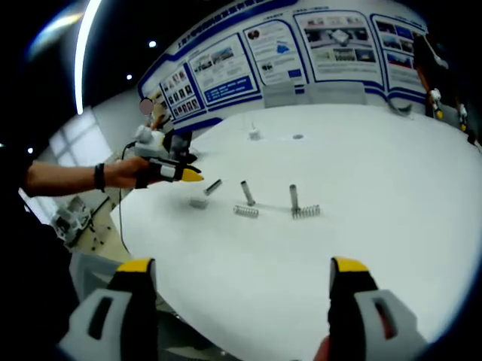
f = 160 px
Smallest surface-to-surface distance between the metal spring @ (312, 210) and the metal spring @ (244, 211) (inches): 2.6
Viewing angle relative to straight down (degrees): 58
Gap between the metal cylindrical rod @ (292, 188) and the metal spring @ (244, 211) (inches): 2.6
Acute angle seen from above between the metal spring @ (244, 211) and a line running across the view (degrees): 30
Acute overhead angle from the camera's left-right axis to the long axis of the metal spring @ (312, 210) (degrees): 8
